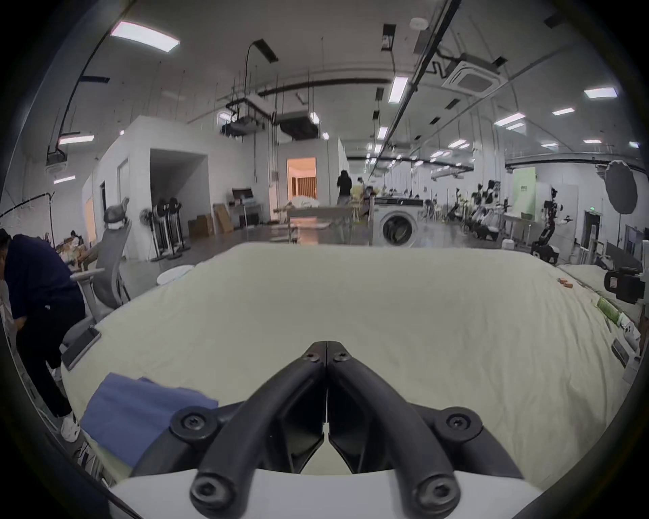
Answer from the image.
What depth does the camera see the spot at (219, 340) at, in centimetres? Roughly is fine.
33 centimetres

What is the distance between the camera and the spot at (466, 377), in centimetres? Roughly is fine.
23 centimetres

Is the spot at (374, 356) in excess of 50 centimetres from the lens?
no

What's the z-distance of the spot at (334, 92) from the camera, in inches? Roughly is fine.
224 inches

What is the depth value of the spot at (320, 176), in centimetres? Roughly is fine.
666 centimetres

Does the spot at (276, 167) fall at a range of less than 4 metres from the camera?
no

